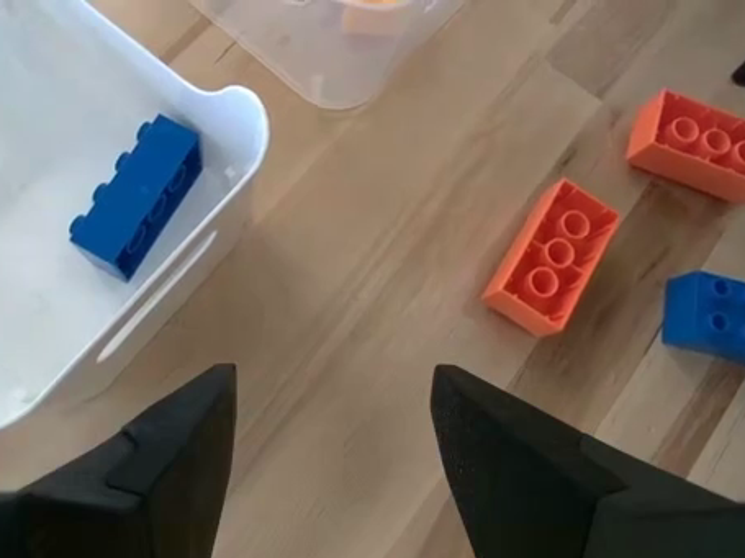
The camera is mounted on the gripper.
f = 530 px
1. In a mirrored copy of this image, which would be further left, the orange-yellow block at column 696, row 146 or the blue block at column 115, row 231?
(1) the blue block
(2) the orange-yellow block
2
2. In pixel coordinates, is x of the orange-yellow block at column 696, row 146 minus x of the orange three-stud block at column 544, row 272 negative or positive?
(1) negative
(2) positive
2
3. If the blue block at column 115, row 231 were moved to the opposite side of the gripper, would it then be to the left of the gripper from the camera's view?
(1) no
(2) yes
1
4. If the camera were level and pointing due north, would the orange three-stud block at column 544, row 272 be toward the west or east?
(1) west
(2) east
2
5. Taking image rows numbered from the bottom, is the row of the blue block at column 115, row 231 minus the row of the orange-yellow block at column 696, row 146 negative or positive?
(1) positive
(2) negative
2
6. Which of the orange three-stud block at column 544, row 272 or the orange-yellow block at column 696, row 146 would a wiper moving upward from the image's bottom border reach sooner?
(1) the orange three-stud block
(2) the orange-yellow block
1
